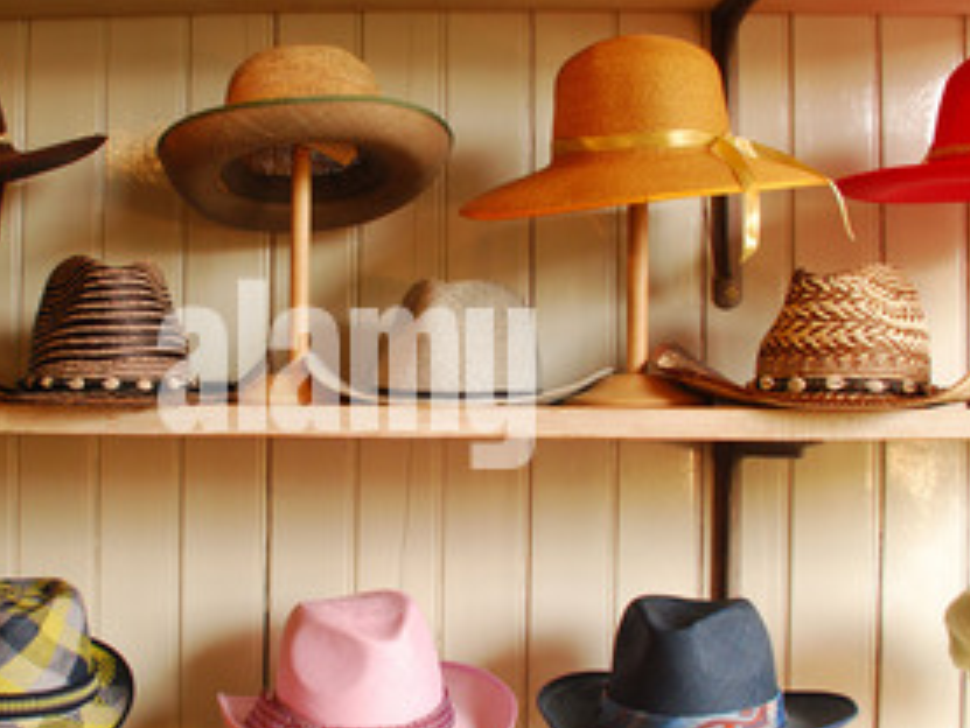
Tell me how far into the scene the pink hat at (x=372, y=705) sits, measured from the camera. In millimeters, please. A rough figure will do. Write numbers in words.
One thousand twenty-two millimetres.
Depth estimate for the hat crown at (x=358, y=663), please. In millimeters, please. A rough figure will do. Write numbers in words.
One thousand twenty-six millimetres.
Quick one: depth of the navy fedora hat at (x=688, y=694) (millimeters)? A rough figure will do. Write numbers in words.
One thousand millimetres.
How far does the camera sit from the surface at (x=516, y=400) (millimeters)? A rough figure will do. Write numbers in words.
Nine hundred sixty-four millimetres.
Along the viewing direction, how far away is the hat brim at (x=842, y=400) (millimeters)? A rough figure will do. Write numbers in words.
Nine hundred twenty-five millimetres.
depth of the surface at (x=509, y=659)
In millimeters, please. A rough figure will do. Write numbers in words.
One thousand two hundred nineteen millimetres.
Report the point-to-point distance between the navy fedora hat at (x=688, y=694) and the pink hat at (x=372, y=705). In millimeters, please. A rough figure will do. Write numbers in words.
Three hundred millimetres.
the depth at the surface at (x=800, y=404) (millimeters)? A rough figure will do. Write numbers in words.
Nine hundred thirty-one millimetres.
